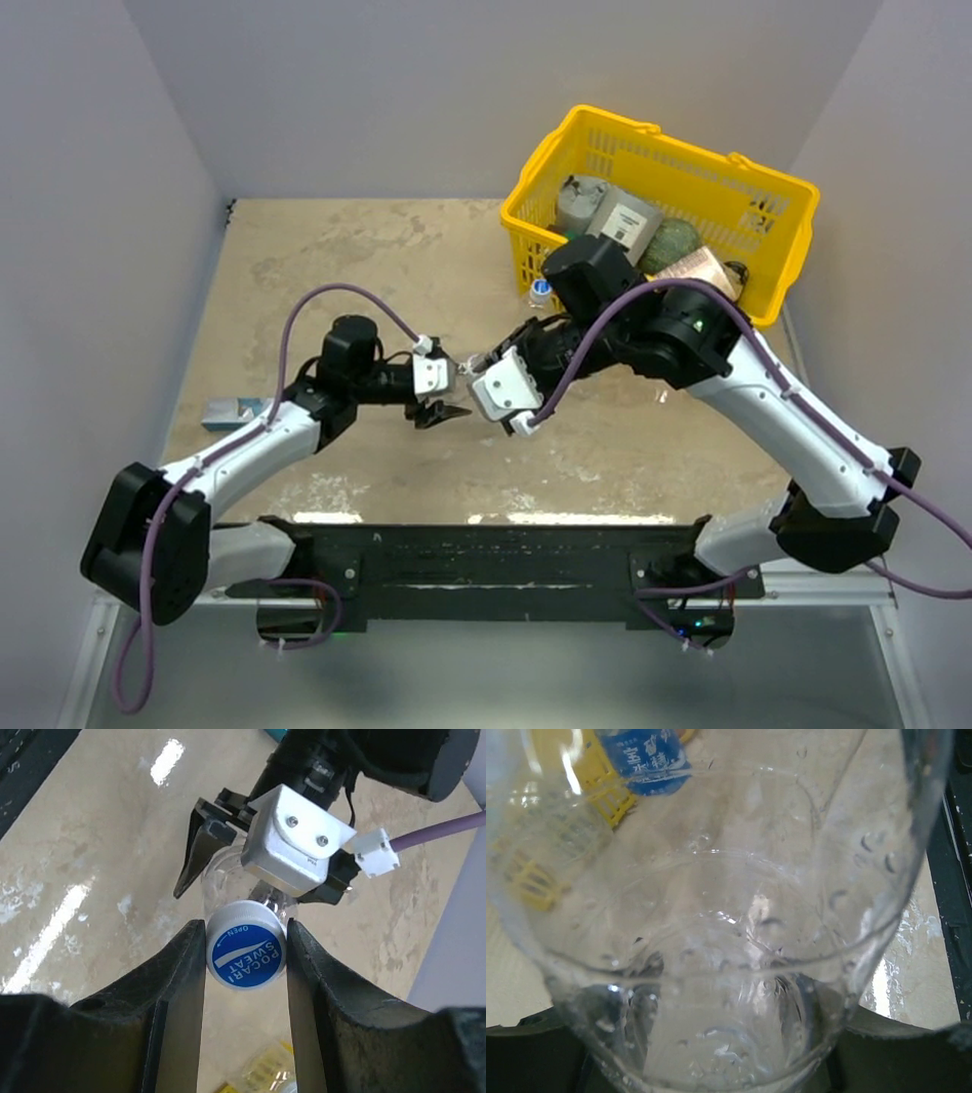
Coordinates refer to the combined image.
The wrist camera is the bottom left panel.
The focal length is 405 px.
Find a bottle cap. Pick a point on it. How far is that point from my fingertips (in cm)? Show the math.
Where the fingertips would meet: pixel (246, 929), depth ≈ 14.9 cm
Bottle cap: pixel (244, 957), depth ≈ 13.6 cm
Ahead = object depth - fingertip depth = 13.6 - 14.9 = -1.3 cm
Right of the fingertips ≈ -0.1 cm
Down from the fingertips ≈ 0.8 cm
Total distance = sqrt(ahead^2 + right^2 + down^2) = sqrt((-1.3)^2 + (-0.1)^2 + 0.8^2) = 1.5 cm
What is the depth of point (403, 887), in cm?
73.4
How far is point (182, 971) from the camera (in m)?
0.096
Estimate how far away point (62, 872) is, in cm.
42.4
